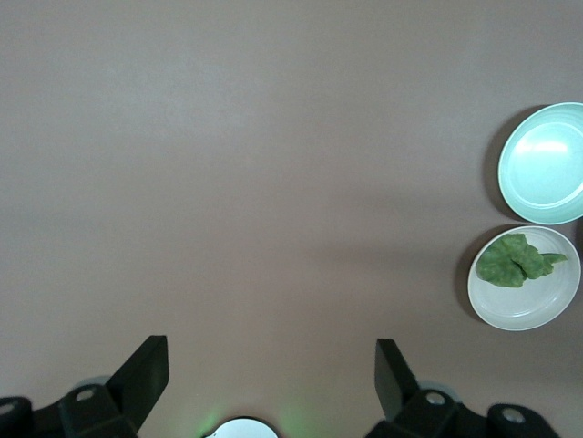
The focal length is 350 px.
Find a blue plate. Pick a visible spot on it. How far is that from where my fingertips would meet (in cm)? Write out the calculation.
Where the fingertips would meet: pixel (272, 356), depth ≈ 16.4 cm
Blue plate: pixel (541, 159), depth ≈ 58.8 cm
Ahead = object depth - fingertip depth = 58.8 - 16.4 = 42.4 cm
Right of the fingertips ≈ 42.5 cm
Down from the fingertips ≈ -16.9 cm
Total distance = √(ahead² + right² + down²) = √(42.4² + 42.5² + (-16.9)²) = 62.4 cm
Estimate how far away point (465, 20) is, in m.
0.547
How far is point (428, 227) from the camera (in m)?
0.621
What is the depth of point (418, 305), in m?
0.654
